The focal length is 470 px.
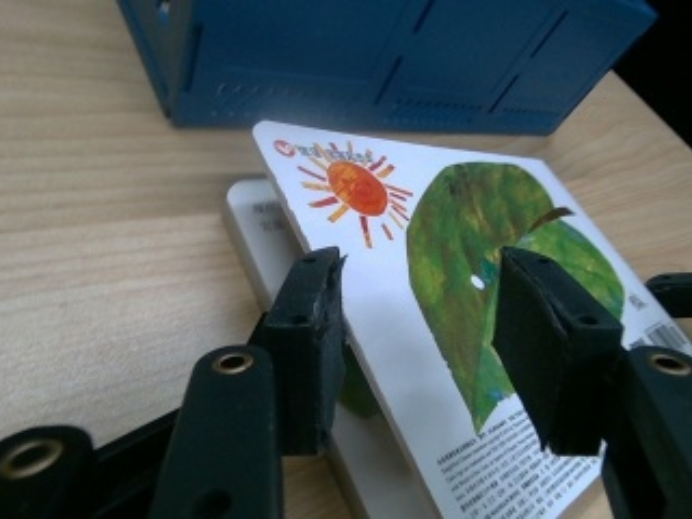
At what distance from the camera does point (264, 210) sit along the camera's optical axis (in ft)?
0.52

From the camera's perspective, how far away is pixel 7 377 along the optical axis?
0.11 m

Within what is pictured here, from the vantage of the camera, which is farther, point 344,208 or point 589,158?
point 589,158

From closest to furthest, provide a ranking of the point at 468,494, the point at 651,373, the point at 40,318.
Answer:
the point at 651,373
the point at 468,494
the point at 40,318

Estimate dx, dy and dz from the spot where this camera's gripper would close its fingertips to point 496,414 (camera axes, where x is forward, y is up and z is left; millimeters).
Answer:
(6, -32, -22)

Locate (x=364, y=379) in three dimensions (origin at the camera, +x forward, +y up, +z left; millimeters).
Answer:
(128, -33, -5)

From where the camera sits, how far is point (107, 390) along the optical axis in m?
0.12

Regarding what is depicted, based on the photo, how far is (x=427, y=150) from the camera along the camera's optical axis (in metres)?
0.20

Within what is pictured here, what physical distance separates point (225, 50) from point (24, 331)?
102 mm

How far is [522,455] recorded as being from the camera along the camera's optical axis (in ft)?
0.37

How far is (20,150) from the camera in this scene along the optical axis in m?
0.14

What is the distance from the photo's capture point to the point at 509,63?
0.23 m

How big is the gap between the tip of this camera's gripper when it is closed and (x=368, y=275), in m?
0.02

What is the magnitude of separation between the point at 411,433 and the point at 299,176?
8.8 centimetres

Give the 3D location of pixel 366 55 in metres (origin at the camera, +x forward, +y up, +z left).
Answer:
(0.184, 0.080, -0.008)

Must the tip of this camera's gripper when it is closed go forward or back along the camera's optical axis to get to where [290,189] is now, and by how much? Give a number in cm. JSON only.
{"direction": "forward", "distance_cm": 3.0}

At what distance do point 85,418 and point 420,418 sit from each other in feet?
0.25

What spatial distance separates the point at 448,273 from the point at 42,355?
11.7cm

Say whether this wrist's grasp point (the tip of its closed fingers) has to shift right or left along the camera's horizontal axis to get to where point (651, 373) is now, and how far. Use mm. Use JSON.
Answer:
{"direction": "right", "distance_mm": 25}

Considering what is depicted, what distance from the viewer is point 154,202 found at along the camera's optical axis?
152 millimetres

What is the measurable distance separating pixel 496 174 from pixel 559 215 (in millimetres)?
37

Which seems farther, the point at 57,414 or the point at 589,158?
the point at 589,158

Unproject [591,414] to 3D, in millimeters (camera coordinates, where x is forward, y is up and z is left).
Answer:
(72, -25, -39)

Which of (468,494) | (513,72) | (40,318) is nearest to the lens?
(468,494)

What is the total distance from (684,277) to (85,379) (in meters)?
0.25

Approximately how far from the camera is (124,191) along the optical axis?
0.15 metres
